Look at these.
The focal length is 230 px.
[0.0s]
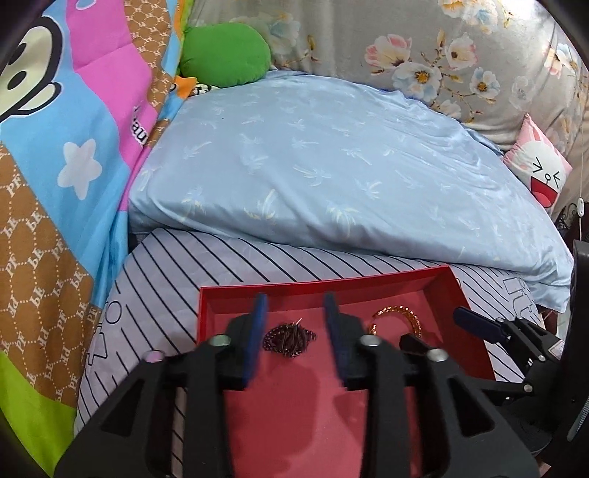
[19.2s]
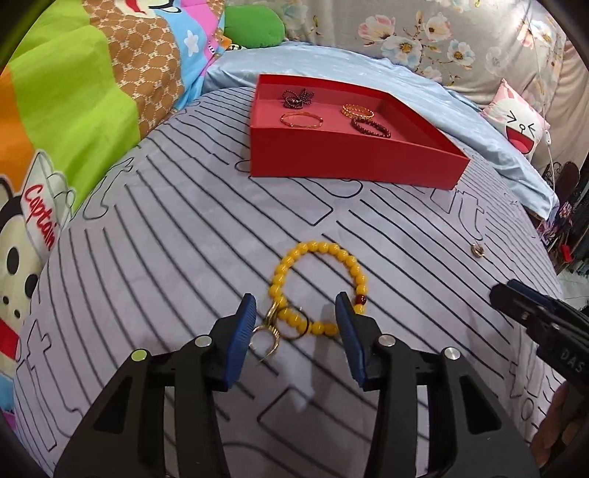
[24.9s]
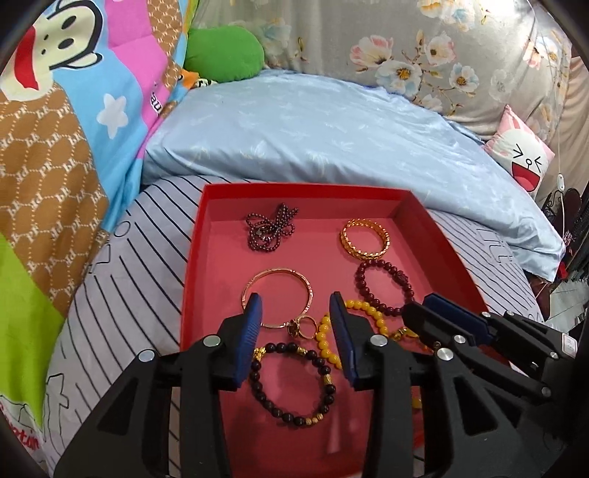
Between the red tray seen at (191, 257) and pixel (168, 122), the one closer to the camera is the red tray seen at (191, 257).
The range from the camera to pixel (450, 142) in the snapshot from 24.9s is 59.2 cm.
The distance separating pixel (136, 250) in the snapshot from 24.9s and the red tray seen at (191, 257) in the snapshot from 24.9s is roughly 10.3 cm.
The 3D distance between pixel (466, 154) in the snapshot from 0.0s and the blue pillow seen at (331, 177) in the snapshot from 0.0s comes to 57.6 cm.
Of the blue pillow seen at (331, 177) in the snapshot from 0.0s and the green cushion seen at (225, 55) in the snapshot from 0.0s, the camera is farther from the green cushion.
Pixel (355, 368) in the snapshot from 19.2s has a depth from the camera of 7.2 cm.
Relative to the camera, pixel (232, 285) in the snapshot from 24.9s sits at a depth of 18.8 cm.
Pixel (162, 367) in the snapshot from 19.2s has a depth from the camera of 6.3 cm.
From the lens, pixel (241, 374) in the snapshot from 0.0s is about 6.3 cm away.
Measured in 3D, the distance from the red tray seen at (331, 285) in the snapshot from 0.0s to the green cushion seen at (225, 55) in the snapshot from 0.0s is 73.9 cm.
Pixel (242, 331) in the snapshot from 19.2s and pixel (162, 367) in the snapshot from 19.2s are 3.8 cm apart.
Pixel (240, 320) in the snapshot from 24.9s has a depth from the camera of 9.3 cm.
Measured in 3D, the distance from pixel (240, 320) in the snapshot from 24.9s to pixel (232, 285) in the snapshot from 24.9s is 10.0 cm.
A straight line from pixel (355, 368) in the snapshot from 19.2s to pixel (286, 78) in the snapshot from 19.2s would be 39.7 cm long.
